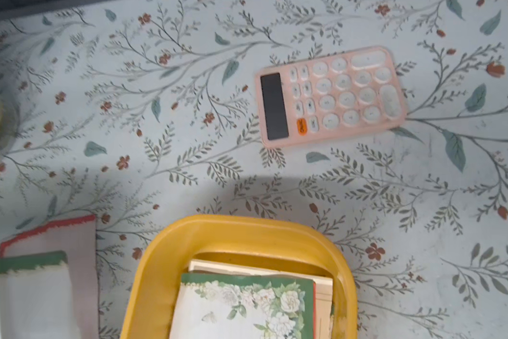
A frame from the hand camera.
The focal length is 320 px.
Operator: How wide is the pink calculator from the gripper's point of view? Round it.
Robot: A grasp on the pink calculator requires a jaw opening of about 9 cm.
Operator: What would a ruler say the pink calculator is, lengthwise? Round it.
Robot: In the real world, the longest dimension of the pink calculator is about 14 cm.
Operator: Work out how far the pink calculator is from the camera's viewpoint. Round it.
Robot: The depth of the pink calculator is 32 cm.
